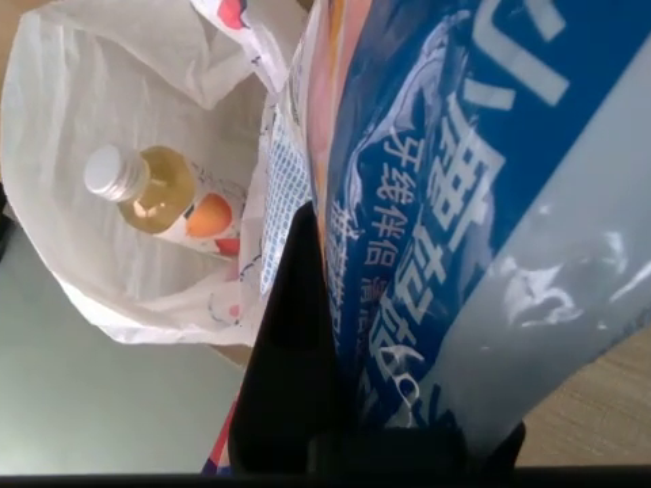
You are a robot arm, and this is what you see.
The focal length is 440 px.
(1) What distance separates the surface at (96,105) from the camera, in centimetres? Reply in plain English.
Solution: Relative to the camera, the surface at (96,105) sits at a depth of 36.0 centimetres.
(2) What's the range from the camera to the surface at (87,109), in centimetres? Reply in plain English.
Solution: The range from the camera to the surface at (87,109) is 35.3 centimetres.
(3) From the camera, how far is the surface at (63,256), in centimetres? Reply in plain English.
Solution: From where the picture was taken, the surface at (63,256) is about 30.5 centimetres away.
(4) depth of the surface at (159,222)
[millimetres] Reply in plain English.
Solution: Looking through the camera, the surface at (159,222) is about 311 millimetres away.
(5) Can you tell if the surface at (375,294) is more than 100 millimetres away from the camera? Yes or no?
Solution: no
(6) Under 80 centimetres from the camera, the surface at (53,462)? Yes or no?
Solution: no
